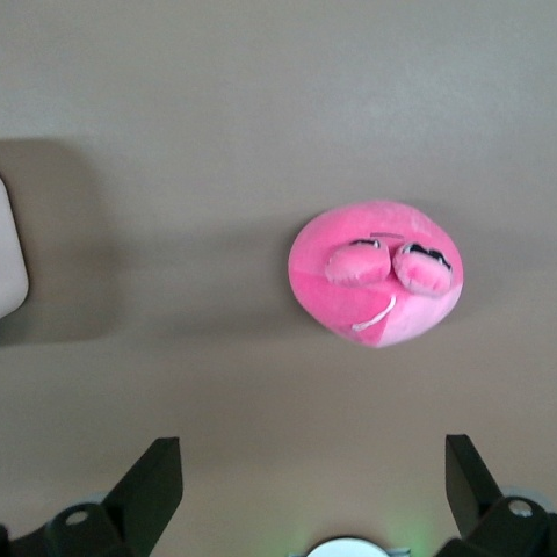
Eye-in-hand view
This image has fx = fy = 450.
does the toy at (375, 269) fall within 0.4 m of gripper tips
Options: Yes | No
Yes
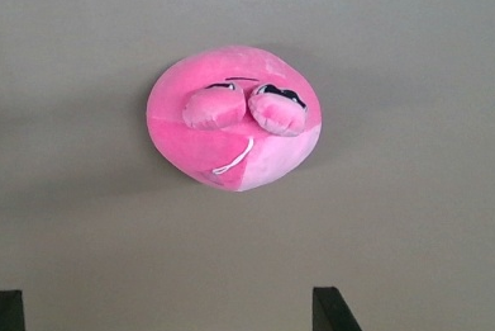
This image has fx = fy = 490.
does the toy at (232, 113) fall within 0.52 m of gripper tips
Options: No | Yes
Yes
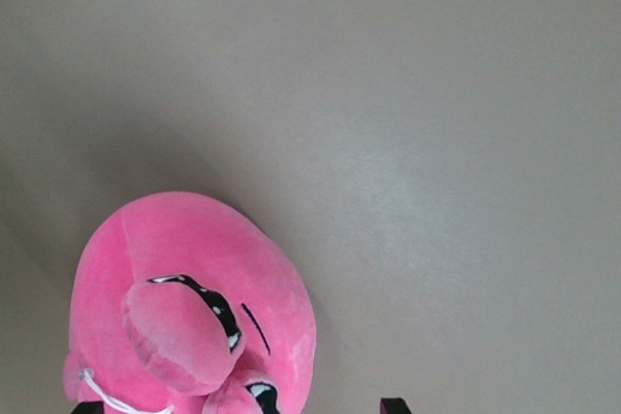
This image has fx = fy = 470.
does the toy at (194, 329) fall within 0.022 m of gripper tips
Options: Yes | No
No
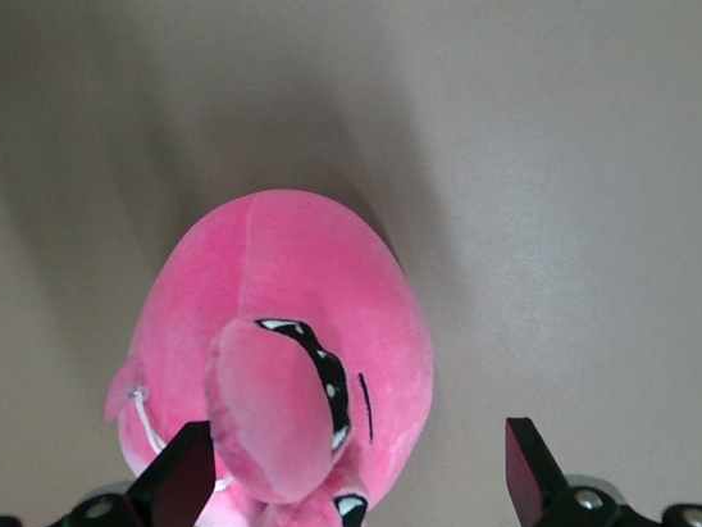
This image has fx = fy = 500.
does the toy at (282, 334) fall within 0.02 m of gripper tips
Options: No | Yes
No
